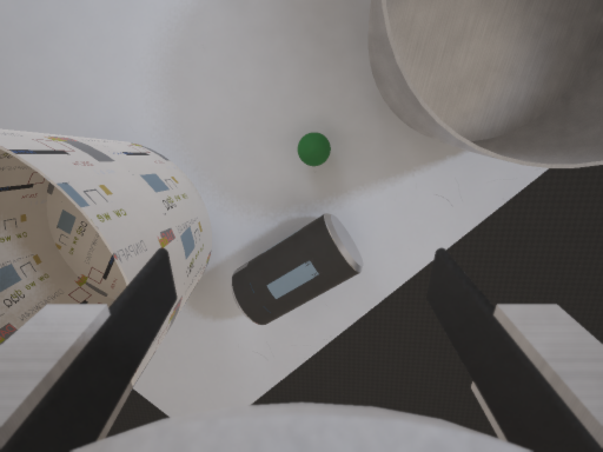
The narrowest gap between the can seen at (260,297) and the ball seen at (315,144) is 4.6 centimeters.
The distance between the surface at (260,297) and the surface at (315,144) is 15.0 centimeters.
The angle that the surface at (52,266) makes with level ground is 83°.
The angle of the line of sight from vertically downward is 19°.
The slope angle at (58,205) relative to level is 0°.
